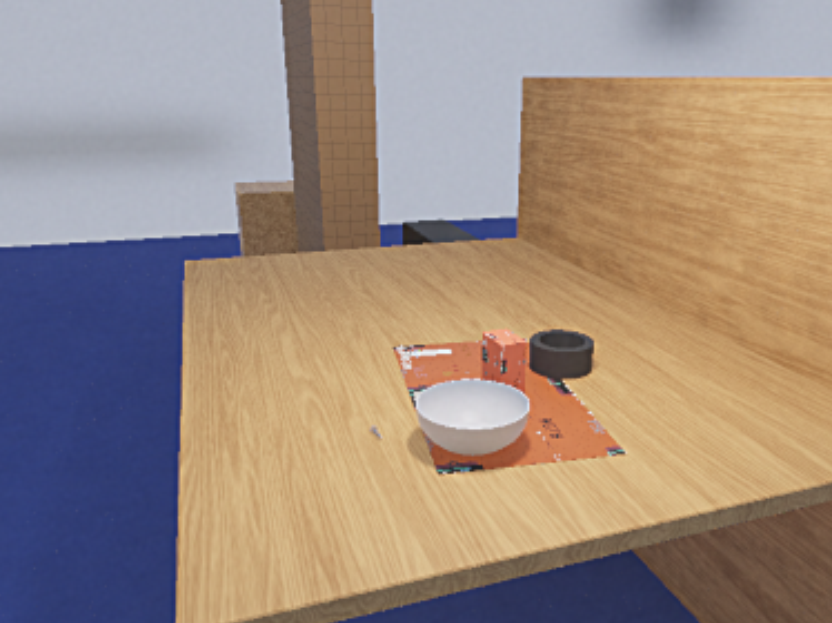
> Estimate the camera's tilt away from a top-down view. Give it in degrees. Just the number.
72
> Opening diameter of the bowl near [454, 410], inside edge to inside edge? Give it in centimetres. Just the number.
14.5
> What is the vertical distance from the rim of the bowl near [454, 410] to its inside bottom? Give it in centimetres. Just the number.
5.1
